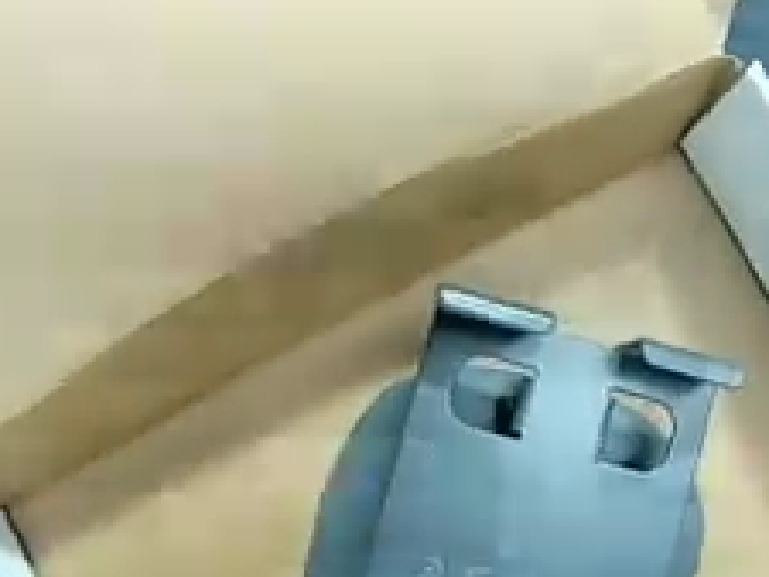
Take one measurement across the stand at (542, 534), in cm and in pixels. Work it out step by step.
Real size ≈ 7.6 cm
Opposite edges: (330, 475), (692, 576)
Size in the image = sqrt((692 - 330)^2 + (576 - 475)^2) = 376 px
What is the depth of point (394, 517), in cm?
12.8
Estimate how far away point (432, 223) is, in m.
0.129
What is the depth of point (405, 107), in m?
0.108
